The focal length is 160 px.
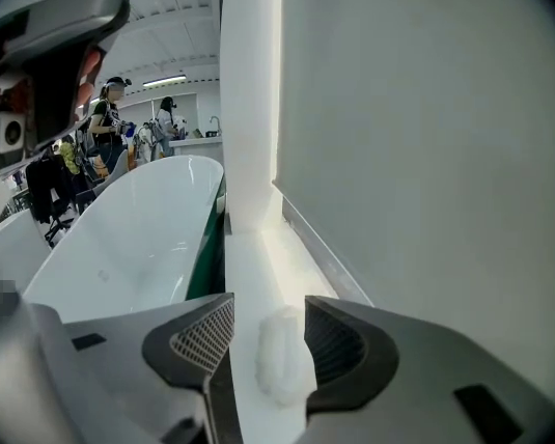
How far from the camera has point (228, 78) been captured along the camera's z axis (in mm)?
336

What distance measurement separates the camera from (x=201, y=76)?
3456 millimetres

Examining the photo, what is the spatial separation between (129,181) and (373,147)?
1099 millimetres

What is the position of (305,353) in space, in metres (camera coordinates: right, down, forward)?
(0.057, 0.260, 0.261)

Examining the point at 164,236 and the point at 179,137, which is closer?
the point at 164,236

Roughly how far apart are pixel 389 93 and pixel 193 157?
3.327 feet

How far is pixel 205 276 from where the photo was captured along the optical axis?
443 millimetres

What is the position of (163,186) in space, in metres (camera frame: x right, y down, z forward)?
(-0.640, -0.198, 0.754)

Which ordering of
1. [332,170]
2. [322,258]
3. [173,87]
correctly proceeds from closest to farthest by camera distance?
[332,170] < [322,258] < [173,87]

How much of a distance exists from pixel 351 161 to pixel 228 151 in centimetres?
36.7

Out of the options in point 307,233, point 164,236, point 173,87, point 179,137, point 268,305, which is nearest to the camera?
point 268,305

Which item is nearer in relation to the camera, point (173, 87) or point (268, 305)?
point (268, 305)

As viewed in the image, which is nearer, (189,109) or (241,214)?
(241,214)

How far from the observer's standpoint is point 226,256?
479mm

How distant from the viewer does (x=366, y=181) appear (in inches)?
8.04

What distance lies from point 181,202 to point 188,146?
686mm

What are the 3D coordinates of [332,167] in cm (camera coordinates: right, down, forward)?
(9.8, -9.6, 26.3)

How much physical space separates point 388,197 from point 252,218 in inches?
18.26

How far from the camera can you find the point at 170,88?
3508 millimetres

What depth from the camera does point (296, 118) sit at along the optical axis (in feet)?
1.098

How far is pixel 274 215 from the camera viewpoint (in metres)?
0.599

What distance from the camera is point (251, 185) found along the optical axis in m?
0.518

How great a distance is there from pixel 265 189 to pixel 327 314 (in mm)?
491
